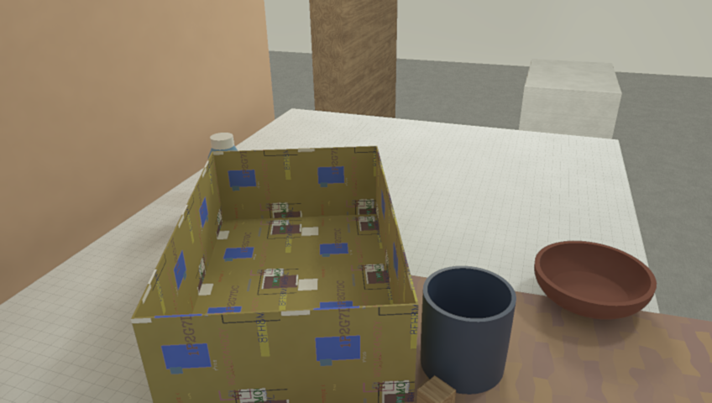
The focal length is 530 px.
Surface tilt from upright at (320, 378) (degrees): 0
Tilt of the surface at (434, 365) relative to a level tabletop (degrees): 89
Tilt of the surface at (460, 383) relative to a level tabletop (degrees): 88
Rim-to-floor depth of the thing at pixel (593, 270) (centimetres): 2.7
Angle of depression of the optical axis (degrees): 27
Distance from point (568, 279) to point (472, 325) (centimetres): 20.7
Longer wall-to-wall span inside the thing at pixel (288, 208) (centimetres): 30.8
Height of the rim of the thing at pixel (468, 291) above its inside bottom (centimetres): 7.0
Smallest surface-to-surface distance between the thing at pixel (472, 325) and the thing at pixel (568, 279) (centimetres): 7.3
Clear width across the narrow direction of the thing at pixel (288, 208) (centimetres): 19.8
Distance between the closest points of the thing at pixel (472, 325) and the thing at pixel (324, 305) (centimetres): 1.1
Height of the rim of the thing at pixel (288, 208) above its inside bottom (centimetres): 9.5
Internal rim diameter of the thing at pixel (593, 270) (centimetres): 10.1
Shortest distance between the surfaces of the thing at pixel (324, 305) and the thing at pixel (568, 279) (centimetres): 13.9
